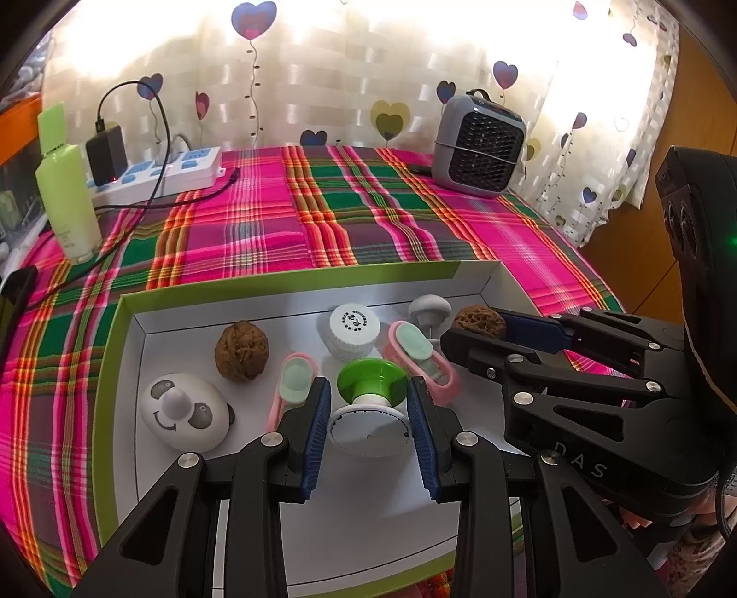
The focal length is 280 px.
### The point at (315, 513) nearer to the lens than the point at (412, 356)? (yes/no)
Yes

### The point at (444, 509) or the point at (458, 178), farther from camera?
point at (458, 178)

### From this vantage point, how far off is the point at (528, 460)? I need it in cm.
6.7

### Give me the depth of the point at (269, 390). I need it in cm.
13.2

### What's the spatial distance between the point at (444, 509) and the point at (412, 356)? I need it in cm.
7.9

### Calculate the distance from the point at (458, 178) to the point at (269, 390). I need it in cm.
31.7

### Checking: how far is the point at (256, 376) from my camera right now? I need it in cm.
13.5

